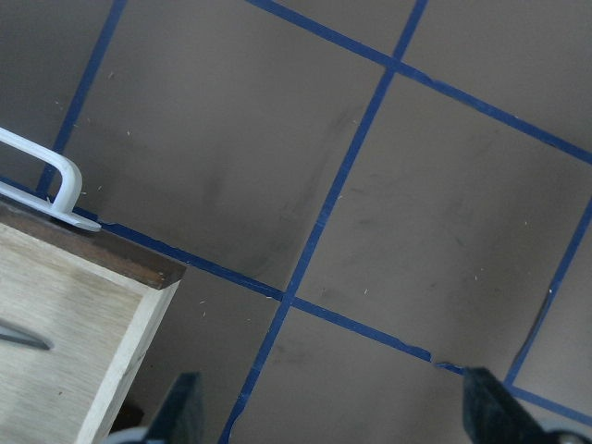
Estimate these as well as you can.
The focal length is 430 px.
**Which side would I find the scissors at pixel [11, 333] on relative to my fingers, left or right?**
Left

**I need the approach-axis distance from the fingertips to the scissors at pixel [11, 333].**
Around 11.1 centimeters

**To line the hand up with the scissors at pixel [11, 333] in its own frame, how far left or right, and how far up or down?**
Left by 19.8 centimeters, down by 2.5 centimeters

